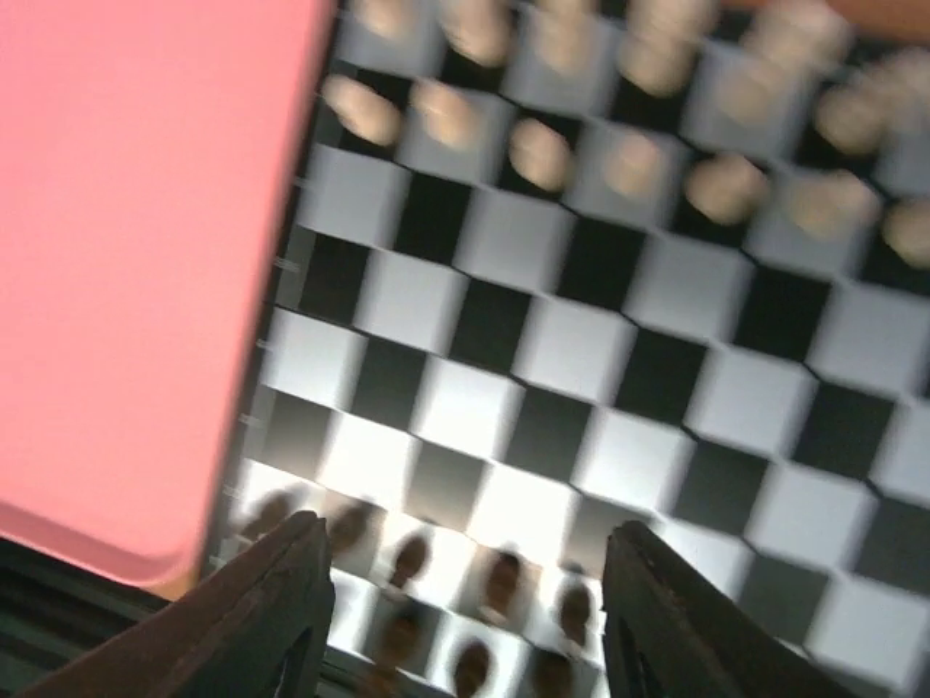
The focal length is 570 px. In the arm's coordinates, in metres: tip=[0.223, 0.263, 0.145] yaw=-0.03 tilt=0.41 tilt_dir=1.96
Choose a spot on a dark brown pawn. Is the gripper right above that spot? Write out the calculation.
Dark brown pawn: pixel (472, 668)
Where the gripper would land: (528, 417)
Error right in the picture ≈ -0.018 m
Error up in the picture ≈ -0.095 m
Picture right, in the arm's axes = (cos(yaw), sin(yaw)) = (cos(-0.03), sin(-0.03)) = (1.000, -0.030)
Picture up, in the arm's axes = (-sin(yaw), cos(yaw)) = (0.030, 1.000)
Move = error right × picture right + error up × picture up = -0.018 × (1.000, -0.030) + (-0.095) × (0.030, 1.000) = (-0.021, -0.094) m
Goal = tip + move = (0.223, 0.263) + (-0.021, -0.094) = (0.202, 0.169) m
Distance to move = √((-0.021)² + (-0.094)²) = 0.096 m
Lined up (within 0.02 m)? 0.096 ≥ 0.02, so no
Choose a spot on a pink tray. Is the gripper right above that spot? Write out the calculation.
Pink tray: pixel (153, 115)
Where the gripper would land: (528, 417)
Error right in the picture ≈ -0.163 m
Error up in the picture ≈ 0.120 m
Picture right, in the arm's axes = (cos(yaw), sin(yaw)) = (cos(-0.03), sin(-0.03)) = (1.000, -0.030)
Picture up, in the arm's axes = (-sin(yaw), cos(yaw)) = (0.030, 1.000)
Move = error right × picture right + error up × picture up = -0.163 × (1.000, -0.030) + 0.120 × (0.030, 1.000) = (-0.159, 0.125) m
Goal = tip + move = (0.223, 0.263) + (-0.159, 0.125) = (0.064, 0.388) m
Distance to move = √((-0.159)² + 0.125²) = 0.202 m
Lined up (within 0.02 m)? 0.202 ≥ 0.02, so no
